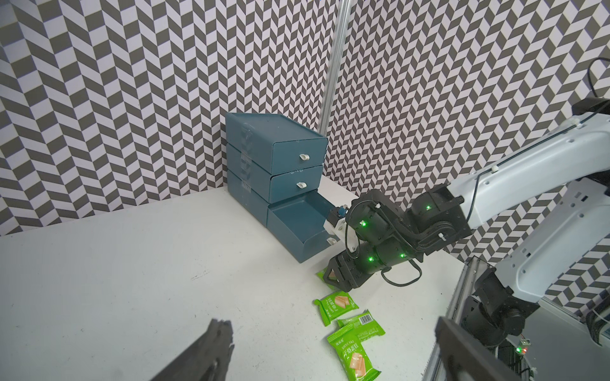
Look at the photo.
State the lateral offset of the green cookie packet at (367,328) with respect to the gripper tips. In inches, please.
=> Right: 3.4 inches
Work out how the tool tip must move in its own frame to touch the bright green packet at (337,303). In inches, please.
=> Right: 1.3 inches, down: 10.9 inches, forward: 9.4 inches
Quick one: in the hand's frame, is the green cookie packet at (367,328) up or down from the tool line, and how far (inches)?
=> Down: 11.6 inches
